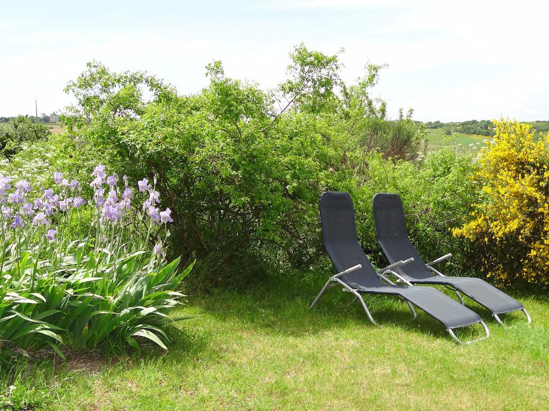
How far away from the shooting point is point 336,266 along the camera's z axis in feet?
18.9

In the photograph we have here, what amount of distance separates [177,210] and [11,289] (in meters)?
2.57

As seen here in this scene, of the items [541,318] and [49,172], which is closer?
[541,318]

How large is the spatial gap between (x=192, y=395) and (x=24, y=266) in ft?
5.33

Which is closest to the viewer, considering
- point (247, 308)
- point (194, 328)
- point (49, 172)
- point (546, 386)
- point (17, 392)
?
point (17, 392)

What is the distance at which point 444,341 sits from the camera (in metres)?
4.73

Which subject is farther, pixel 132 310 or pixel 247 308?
pixel 247 308

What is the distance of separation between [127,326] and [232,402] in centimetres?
108

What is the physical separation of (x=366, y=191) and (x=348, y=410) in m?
4.37

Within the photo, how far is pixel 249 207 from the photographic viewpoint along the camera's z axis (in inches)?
253

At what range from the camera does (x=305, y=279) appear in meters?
7.05

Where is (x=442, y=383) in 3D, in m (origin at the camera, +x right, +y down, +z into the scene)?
(1.17, 1.24, 3.76)

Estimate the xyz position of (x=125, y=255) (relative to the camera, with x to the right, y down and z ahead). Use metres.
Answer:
(-1.34, 0.45, 4.86)

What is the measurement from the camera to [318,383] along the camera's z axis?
3.70 metres

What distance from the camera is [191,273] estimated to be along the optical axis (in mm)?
6172

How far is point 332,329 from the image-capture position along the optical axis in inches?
199

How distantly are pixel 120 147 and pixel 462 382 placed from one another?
4.02m

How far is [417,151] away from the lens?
1348cm

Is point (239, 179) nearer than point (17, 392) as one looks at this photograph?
No

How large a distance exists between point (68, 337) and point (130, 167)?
8.13 feet

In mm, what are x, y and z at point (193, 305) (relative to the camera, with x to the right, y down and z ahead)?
(-850, 1046, 5648)

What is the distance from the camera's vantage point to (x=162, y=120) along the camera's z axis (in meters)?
5.80

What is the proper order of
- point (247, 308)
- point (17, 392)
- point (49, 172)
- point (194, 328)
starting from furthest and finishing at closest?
point (49, 172) → point (247, 308) → point (194, 328) → point (17, 392)
